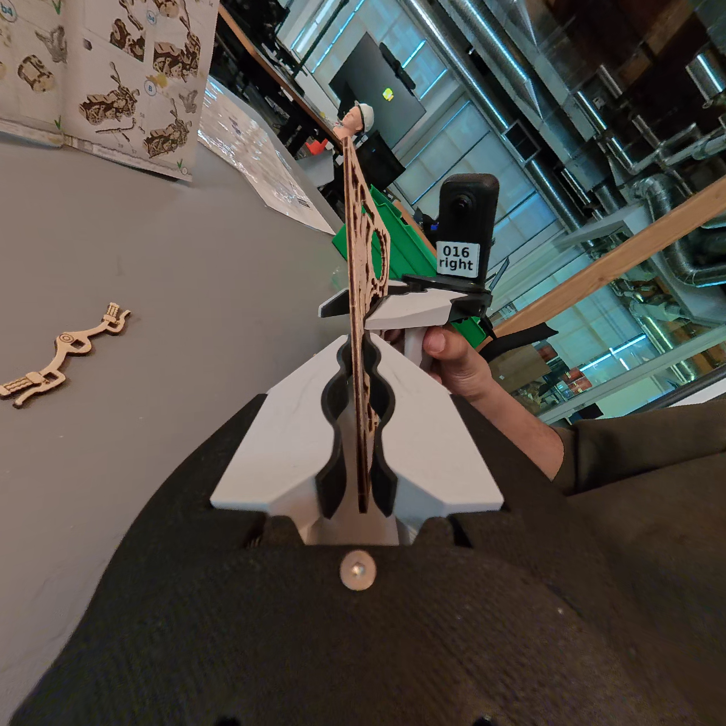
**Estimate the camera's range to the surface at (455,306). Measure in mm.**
Close to 194 mm.

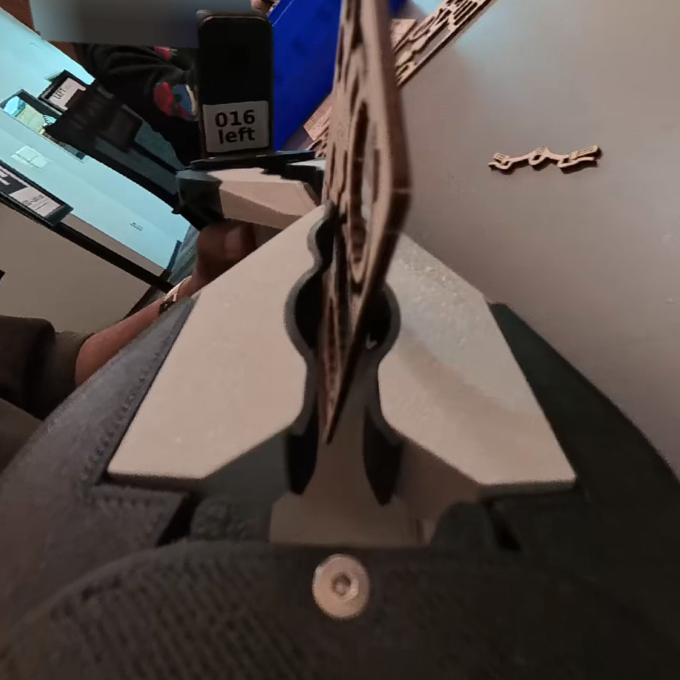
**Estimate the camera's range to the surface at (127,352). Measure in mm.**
Close to 85 mm.

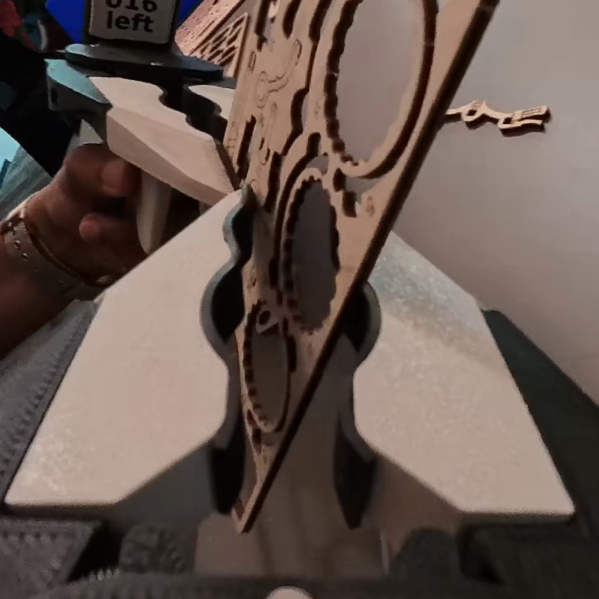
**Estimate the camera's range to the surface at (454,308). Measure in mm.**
Close to 95 mm.

